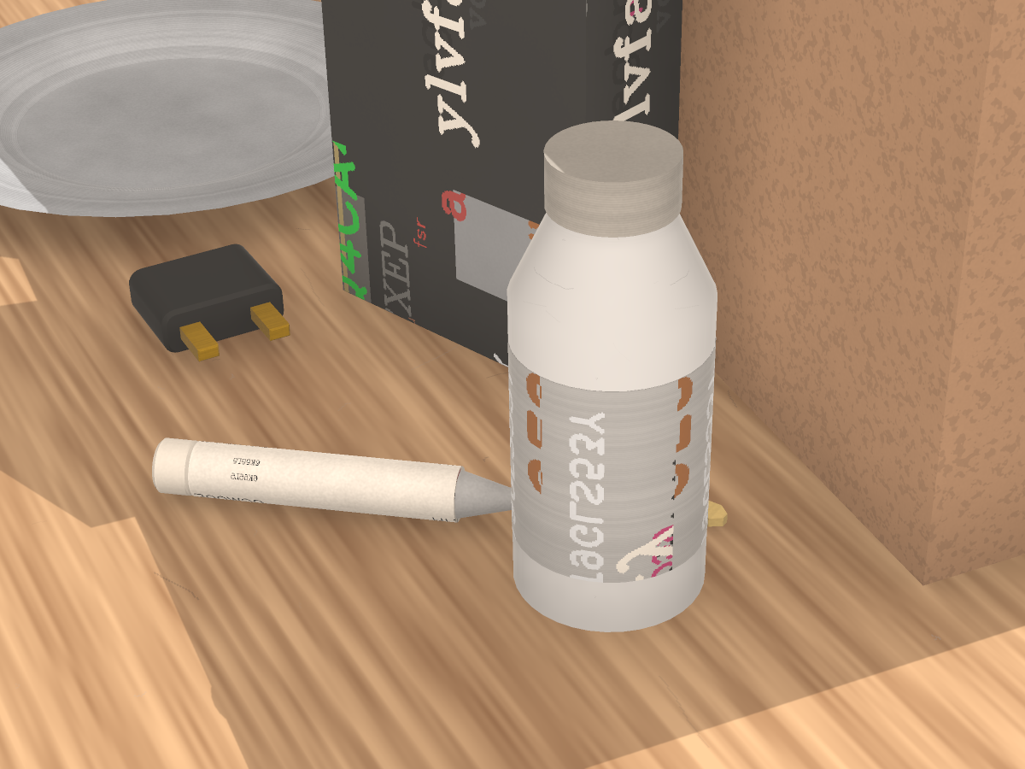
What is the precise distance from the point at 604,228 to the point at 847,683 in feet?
0.40

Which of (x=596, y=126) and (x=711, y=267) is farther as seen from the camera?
(x=711, y=267)

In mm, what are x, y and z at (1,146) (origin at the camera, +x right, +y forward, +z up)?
(-176, 672, 82)

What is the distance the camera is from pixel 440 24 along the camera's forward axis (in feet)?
1.70

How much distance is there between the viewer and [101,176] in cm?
65.8

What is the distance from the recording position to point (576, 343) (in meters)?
0.42

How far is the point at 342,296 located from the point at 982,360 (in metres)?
0.22

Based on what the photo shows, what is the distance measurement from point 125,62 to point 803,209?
341mm

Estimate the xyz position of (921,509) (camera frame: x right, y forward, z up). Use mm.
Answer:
(98, 467, -30)

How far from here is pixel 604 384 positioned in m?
0.42

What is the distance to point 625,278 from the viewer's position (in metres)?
0.42

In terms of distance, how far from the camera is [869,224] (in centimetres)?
45.8

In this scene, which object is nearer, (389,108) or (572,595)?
(572,595)

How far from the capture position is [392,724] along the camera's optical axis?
43.7 centimetres

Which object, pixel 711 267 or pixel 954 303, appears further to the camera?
pixel 711 267

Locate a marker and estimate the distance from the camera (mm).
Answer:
(325, 481), 495 mm

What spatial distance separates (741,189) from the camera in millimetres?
514

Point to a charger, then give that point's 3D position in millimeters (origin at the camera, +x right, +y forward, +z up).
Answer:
(208, 300), at (-88, 567, 24)

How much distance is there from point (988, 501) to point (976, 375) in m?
0.04
